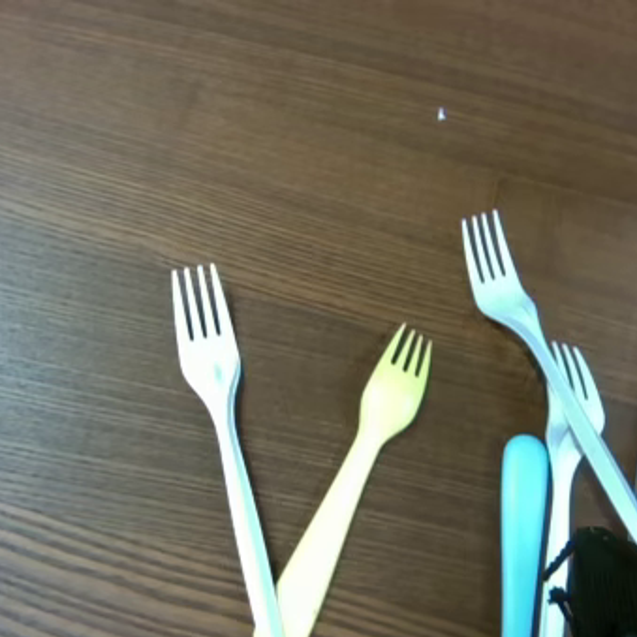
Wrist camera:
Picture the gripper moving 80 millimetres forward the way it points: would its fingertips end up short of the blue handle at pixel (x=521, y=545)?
Yes.
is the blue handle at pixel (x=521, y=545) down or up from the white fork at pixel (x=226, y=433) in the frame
Down.
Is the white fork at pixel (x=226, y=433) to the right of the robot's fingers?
No.
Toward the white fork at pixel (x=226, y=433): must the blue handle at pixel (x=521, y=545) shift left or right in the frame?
Left.
